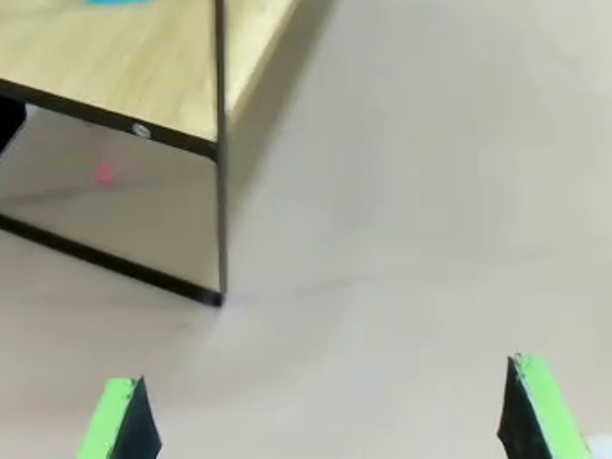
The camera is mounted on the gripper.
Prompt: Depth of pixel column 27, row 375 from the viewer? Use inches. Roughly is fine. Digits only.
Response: 15

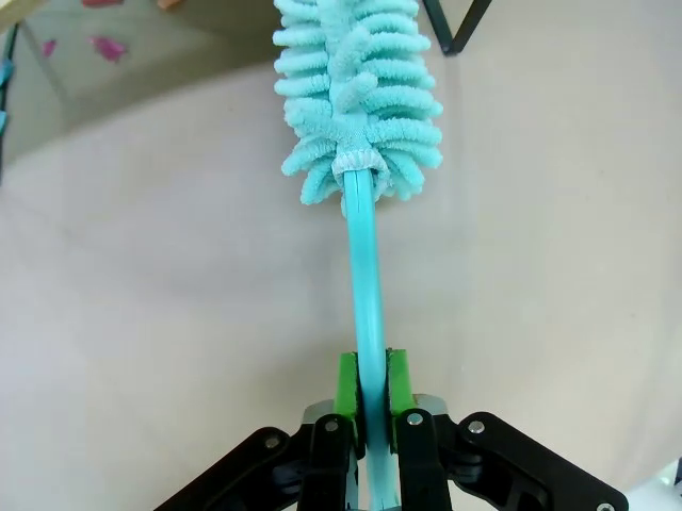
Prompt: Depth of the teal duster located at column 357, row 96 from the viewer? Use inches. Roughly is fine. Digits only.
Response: 5

